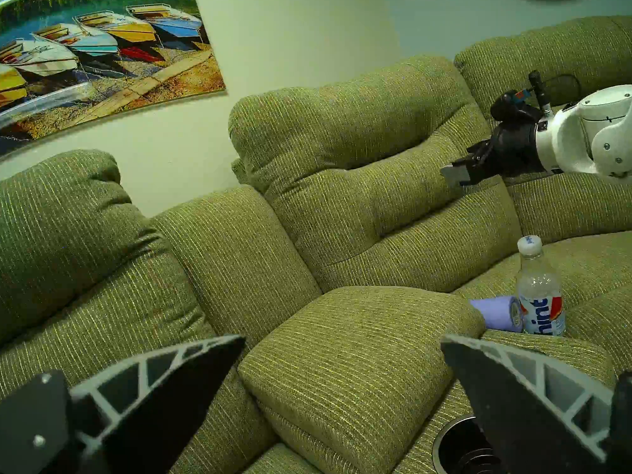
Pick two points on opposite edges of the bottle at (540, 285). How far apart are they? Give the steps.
Physical size ≈ 6.8 cm
Edges: (516, 289), (560, 283)
Size in the image = sqrt((560 - 516)^2 + (289 - 283)^2) = 44 px
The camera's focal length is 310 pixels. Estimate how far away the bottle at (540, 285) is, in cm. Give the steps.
Depth = focal length * physical size / size in the image = 310 * 6.8 / 44 = 47.9 cm
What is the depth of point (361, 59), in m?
1.40
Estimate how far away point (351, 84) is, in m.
0.80
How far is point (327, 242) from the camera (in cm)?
75.5
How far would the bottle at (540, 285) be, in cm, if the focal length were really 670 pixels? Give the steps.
Depth = focal length * physical size / size in the image = 670 * 6.8 / 44 = 103.5 cm
